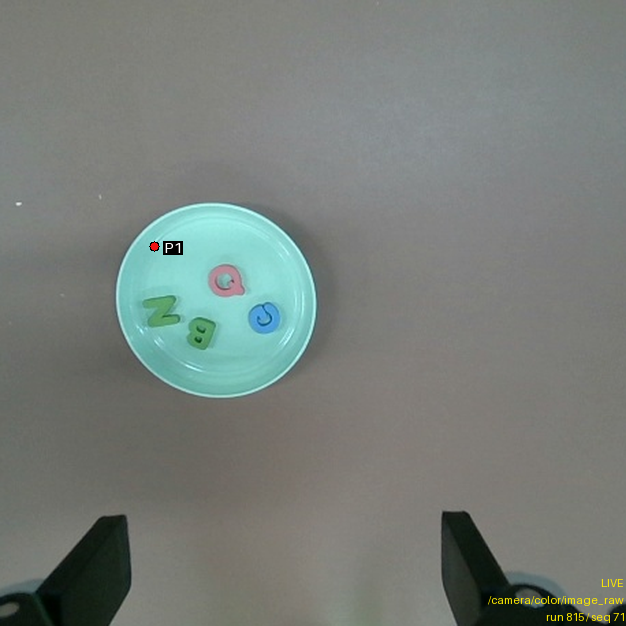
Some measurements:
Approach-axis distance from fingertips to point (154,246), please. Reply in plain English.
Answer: 0.378 m in the pointing direction.
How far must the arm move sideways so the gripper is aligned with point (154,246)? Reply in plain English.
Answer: Just about 0.150 m left.
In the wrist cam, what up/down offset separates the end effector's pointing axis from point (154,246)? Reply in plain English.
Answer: It's 0.100 m up.
